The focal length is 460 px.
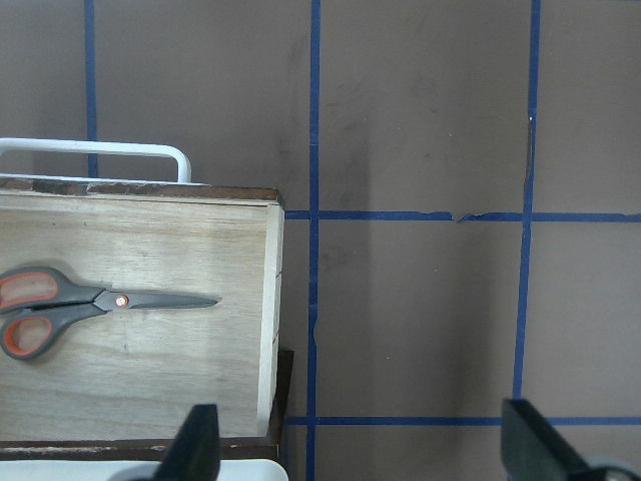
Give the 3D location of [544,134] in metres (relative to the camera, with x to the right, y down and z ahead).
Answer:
(0.241, -0.114, 0.512)

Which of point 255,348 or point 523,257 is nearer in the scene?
point 255,348

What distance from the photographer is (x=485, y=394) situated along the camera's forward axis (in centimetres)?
53.9

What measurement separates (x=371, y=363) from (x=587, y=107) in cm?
37.4

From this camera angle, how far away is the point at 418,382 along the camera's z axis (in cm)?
53.7

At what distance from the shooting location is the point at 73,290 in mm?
398

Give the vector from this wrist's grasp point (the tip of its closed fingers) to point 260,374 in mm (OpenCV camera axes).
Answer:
(-62, 47, 202)

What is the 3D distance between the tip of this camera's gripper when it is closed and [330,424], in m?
0.41

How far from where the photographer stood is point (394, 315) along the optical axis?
0.53 m

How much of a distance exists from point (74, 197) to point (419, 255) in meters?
0.35

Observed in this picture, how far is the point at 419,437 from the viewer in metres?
0.54

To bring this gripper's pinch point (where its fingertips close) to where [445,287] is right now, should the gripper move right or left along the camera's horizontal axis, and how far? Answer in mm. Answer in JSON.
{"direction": "right", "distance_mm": 124}

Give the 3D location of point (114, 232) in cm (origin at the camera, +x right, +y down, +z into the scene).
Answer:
(-18.6, -0.4, 40.7)

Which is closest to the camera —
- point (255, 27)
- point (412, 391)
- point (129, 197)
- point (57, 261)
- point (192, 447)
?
point (192, 447)

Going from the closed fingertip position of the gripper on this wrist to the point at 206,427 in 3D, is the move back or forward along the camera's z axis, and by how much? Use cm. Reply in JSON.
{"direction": "back", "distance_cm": 3.0}

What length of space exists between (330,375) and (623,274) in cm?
35.6

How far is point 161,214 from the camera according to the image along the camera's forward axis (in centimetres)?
40.4

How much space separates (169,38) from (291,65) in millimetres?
134

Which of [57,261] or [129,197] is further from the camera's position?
[57,261]

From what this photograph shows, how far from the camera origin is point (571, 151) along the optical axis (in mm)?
514

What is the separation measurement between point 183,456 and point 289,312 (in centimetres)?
41.6

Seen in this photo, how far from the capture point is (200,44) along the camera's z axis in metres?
0.50

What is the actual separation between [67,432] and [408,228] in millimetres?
385

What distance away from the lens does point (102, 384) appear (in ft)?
1.33

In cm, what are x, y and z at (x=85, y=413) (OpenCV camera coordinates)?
(-21.1, 15.4, 40.5)

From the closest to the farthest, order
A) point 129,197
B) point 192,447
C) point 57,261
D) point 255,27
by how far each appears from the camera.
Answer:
point 192,447, point 129,197, point 57,261, point 255,27

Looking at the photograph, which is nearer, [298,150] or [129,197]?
[129,197]
